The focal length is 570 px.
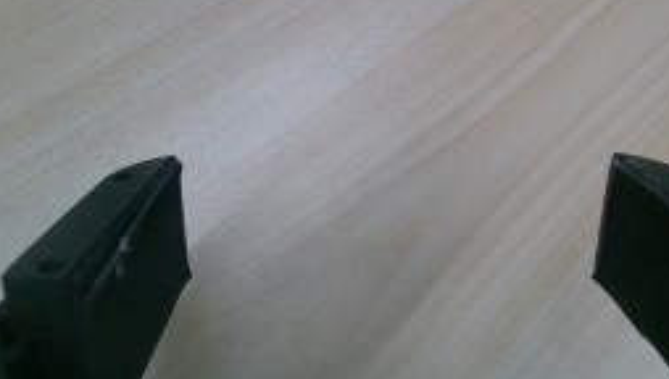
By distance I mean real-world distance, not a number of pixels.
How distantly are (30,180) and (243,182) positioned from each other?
0.046 metres

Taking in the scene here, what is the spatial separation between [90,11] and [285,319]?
88 mm

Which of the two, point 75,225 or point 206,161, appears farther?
point 206,161

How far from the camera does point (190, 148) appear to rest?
0.132 m

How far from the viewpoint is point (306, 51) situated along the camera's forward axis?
0.475 feet

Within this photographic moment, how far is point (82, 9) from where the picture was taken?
13.8 cm

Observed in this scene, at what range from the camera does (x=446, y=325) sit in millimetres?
131

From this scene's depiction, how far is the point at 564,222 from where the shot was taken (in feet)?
0.470

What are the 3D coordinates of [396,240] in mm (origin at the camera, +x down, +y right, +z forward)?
(12, 14, 134)

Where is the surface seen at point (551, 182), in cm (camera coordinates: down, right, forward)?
(-0.2, 5.6, 14.6)

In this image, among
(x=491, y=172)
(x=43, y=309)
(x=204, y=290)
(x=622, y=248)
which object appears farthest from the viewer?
(x=491, y=172)

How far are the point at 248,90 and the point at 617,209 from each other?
0.282 feet

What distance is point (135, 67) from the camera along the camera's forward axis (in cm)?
13.6

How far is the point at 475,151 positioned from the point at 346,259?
44 mm

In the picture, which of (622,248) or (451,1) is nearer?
(622,248)

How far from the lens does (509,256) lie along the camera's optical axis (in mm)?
138

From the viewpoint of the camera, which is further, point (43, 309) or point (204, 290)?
point (204, 290)

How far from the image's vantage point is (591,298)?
139 mm

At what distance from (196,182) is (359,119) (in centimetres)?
4.2

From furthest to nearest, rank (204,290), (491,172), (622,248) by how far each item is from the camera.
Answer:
(491,172), (204,290), (622,248)

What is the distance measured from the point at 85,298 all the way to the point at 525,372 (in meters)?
0.101

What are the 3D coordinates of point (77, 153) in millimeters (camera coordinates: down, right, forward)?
(-8, -57, 127)

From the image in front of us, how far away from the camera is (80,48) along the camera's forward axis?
0.442 ft
